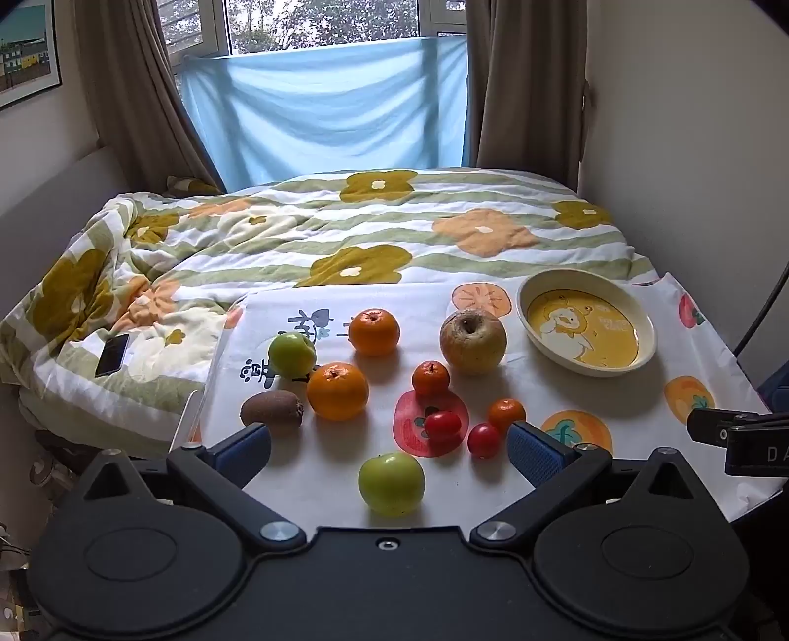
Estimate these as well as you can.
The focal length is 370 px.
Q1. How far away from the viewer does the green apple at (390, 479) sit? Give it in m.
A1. 0.273

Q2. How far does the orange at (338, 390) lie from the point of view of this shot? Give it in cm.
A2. 34.3

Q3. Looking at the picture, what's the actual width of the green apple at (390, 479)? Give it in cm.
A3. 5.3

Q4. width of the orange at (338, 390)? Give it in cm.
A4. 6.0

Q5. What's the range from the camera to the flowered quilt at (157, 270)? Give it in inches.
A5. 37.8

